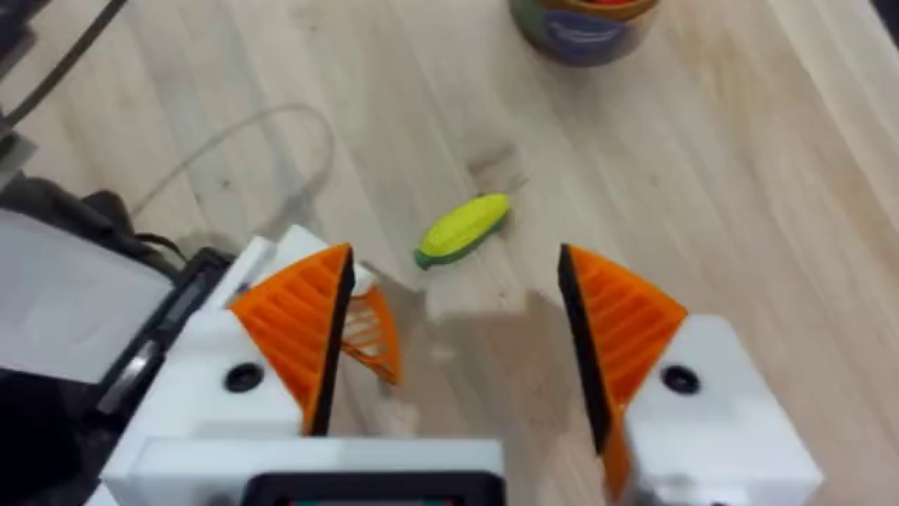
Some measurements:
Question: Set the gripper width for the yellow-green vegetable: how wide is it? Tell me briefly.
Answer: About 3.6 cm across.

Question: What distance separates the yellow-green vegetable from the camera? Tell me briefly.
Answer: I'd estimate 42.1 cm.

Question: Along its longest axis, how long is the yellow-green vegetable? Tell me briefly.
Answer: It measures roughly 9.6 cm.

